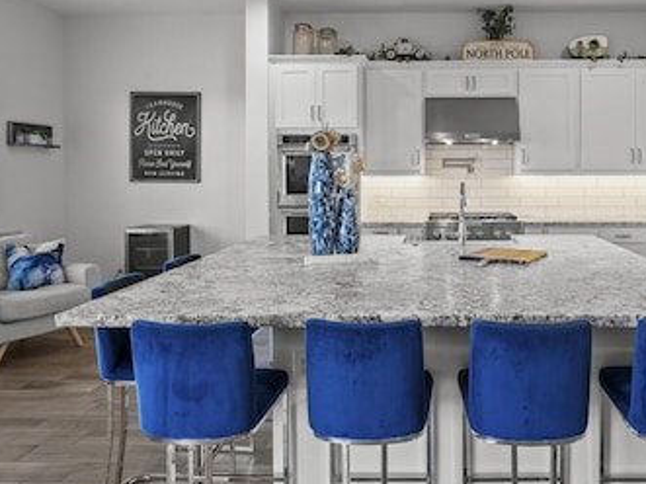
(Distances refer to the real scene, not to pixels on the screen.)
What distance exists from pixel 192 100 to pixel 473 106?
2.81 metres

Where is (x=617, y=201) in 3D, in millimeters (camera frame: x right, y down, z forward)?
(2920, -384, 5935)

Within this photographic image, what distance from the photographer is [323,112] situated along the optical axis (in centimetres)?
583

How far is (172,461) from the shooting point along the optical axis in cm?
219

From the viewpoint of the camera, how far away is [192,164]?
6.61m

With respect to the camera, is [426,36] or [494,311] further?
[426,36]

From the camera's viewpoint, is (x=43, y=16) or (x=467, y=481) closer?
(x=467, y=481)

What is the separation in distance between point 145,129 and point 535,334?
5.57 metres

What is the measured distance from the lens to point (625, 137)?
5604 mm

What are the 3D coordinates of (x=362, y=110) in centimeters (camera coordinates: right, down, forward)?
(37, -123, 583)

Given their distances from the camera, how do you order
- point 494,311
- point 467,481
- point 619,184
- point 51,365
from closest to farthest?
1. point 494,311
2. point 467,481
3. point 51,365
4. point 619,184

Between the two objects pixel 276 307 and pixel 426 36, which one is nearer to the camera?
pixel 276 307

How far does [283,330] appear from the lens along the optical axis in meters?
2.61

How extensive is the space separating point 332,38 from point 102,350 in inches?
159

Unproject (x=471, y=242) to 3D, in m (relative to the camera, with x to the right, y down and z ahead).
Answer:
(0.88, 0.01, 3.70)

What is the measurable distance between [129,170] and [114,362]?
4346 millimetres

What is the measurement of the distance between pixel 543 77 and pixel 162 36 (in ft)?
12.5

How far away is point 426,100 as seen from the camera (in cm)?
583

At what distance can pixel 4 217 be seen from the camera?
20.3 feet

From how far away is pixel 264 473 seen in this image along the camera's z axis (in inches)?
125

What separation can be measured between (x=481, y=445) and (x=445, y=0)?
434 centimetres

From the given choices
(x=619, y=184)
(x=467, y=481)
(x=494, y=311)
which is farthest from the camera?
(x=619, y=184)

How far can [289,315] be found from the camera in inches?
81.3
